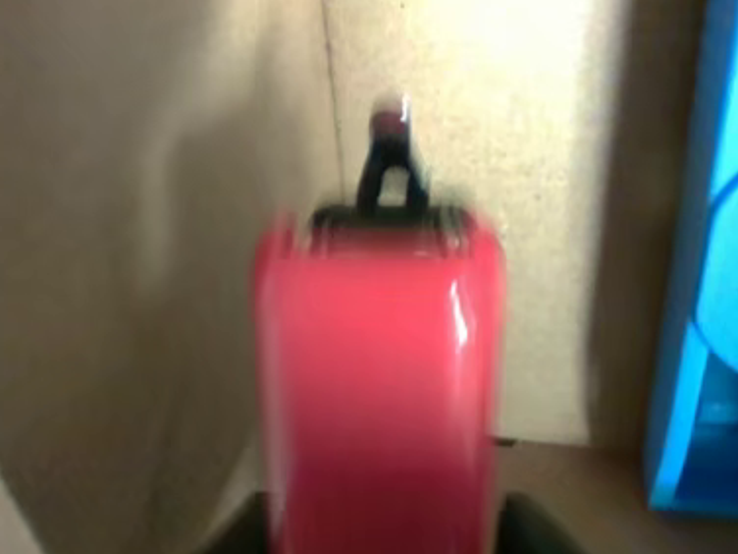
What is the distance between the camera and pixel [385, 24]? [meters] 0.128 metres from the camera.
How far do you reckon pixel [385, 24] is from pixel [124, 505]? [meters] That's roughly 0.099 metres.
Let me know the depth of pixel [593, 195]. [meters] Roughly 0.135 metres from the viewpoint.
